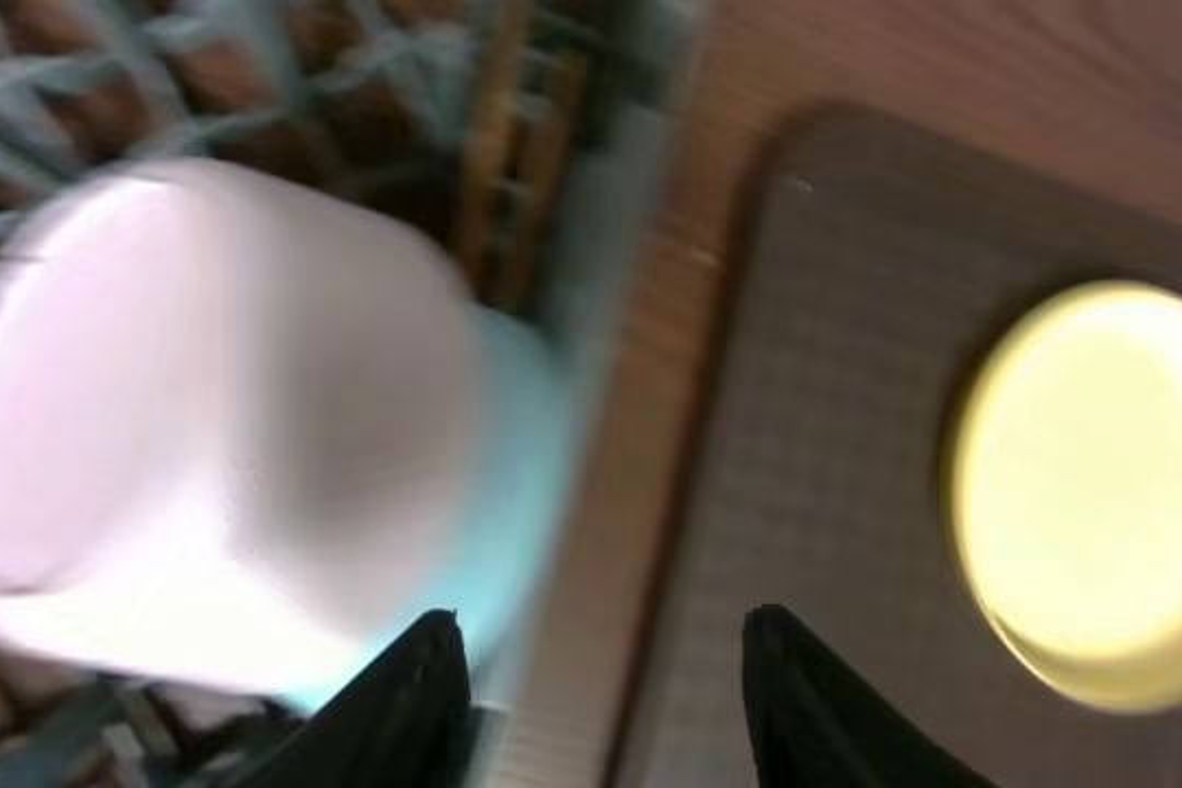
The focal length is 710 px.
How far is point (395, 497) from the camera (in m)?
0.134
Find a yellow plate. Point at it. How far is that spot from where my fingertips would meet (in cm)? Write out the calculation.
Where the fingertips would meet: pixel (584, 646), depth ≈ 9.5 cm
Yellow plate: pixel (1119, 460), depth ≈ 33.7 cm
Forward = object depth - fingertip depth = 33.7 - 9.5 = 24.2 cm
Right of the fingertips ≈ 25.4 cm
Down from the fingertips ≈ -0.2 cm
Distance = sqrt(forward^2 + right^2 + down^2) = sqrt(24.2^2 + 25.4^2 + (-0.2)^2) = 35.1 cm
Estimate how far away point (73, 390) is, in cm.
12.7
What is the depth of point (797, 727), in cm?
7.1
